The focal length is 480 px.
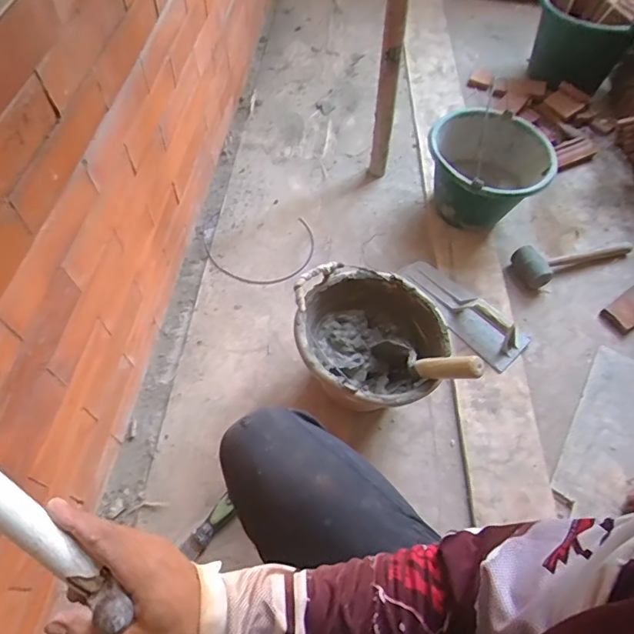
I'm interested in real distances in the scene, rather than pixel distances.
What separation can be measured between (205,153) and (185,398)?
57.1cm

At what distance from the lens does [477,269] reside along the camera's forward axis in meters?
1.043

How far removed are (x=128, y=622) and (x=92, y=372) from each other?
0.460 m

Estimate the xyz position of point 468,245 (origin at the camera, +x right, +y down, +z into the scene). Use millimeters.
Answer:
(339, -160, 1077)

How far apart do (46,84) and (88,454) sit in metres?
0.506

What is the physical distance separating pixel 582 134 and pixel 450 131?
0.523 meters

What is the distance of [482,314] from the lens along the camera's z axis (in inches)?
36.70

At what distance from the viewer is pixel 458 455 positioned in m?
0.855

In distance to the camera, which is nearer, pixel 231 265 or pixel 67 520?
pixel 67 520

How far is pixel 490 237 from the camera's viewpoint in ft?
3.636

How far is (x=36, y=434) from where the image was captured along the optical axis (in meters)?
0.584

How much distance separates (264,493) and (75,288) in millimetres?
360

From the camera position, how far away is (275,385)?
36.08 inches

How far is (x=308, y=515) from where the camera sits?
0.535 meters

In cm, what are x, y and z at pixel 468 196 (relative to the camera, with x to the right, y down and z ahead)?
(30.8, -24.4, 97.3)

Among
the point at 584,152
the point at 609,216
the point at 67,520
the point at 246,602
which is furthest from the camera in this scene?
the point at 584,152

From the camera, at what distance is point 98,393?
73.2 cm

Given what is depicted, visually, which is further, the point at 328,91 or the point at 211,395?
the point at 328,91

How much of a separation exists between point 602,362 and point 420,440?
0.417 m

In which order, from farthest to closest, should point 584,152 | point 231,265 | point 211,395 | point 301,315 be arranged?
point 584,152, point 231,265, point 211,395, point 301,315

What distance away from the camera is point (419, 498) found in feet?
2.697

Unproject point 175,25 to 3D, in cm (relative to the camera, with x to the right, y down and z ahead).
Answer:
(-24.8, -51.0, 83.8)

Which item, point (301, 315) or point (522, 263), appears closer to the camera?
point (301, 315)
